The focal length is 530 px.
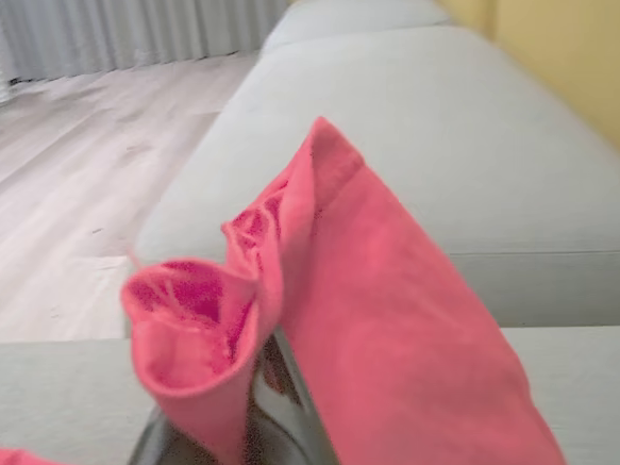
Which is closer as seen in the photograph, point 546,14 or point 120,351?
point 120,351

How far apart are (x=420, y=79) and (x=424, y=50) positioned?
0.236m

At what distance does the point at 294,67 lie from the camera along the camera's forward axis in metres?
1.106

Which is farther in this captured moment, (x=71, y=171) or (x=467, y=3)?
(x=71, y=171)

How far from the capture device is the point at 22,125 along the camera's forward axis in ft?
8.120

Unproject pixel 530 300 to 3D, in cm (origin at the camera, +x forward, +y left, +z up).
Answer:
(48.5, -19.0, -6.1)

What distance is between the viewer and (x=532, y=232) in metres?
0.498

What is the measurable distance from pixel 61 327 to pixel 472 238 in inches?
32.14

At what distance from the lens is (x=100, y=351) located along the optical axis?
34.0 centimetres

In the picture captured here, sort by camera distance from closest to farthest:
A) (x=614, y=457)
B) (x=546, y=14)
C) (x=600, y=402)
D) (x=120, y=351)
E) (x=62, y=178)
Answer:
1. (x=614, y=457)
2. (x=600, y=402)
3. (x=120, y=351)
4. (x=546, y=14)
5. (x=62, y=178)

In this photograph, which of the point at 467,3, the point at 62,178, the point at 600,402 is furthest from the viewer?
the point at 62,178

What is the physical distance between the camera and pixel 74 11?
337.4cm

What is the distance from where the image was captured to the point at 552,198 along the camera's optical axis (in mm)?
532

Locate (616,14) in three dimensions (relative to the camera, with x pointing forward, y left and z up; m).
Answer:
(0.739, -0.379, 0.271)

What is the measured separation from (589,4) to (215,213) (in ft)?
2.067

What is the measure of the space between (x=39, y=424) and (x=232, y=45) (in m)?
3.455

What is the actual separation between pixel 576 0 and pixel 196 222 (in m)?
0.687

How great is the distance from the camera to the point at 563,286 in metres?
0.484

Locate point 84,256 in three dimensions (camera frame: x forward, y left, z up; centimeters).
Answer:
(123.1, 55.5, -5.7)

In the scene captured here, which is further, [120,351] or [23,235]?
[23,235]

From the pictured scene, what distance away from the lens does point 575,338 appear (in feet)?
1.117

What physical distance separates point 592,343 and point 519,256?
162 mm

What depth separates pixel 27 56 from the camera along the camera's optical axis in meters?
3.500
